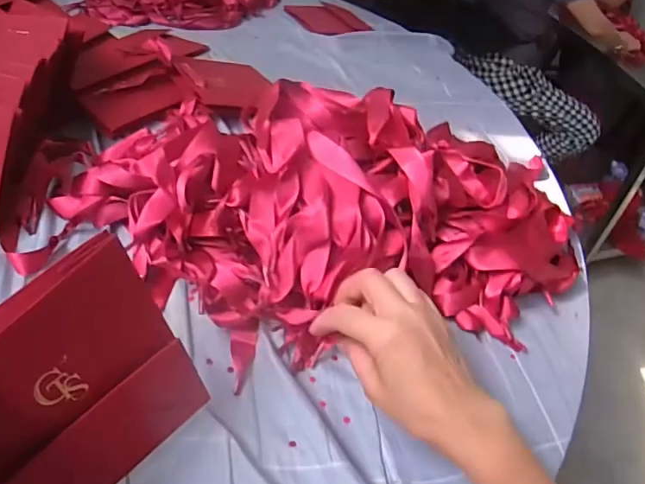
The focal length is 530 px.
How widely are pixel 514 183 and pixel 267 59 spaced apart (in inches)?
16.05

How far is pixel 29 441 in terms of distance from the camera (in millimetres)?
235

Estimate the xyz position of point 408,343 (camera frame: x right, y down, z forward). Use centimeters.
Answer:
(5.3, 6.1, 31.9)

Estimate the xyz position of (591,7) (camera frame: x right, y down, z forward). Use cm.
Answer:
(77.2, -68.8, 127.4)

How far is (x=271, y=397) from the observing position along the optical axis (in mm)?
367

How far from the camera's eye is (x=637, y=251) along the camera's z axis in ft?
5.796

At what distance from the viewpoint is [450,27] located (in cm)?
156.2

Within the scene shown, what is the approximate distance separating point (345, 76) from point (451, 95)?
16.8 cm

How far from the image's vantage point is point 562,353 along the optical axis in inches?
18.00

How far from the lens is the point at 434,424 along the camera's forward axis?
0.305 metres

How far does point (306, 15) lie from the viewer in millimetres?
905

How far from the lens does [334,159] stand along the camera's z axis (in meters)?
0.421

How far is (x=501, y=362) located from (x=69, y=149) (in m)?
0.470

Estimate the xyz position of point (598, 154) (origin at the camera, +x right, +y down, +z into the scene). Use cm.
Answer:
(122.6, -42.4, 212.7)

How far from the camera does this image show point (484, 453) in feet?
0.974
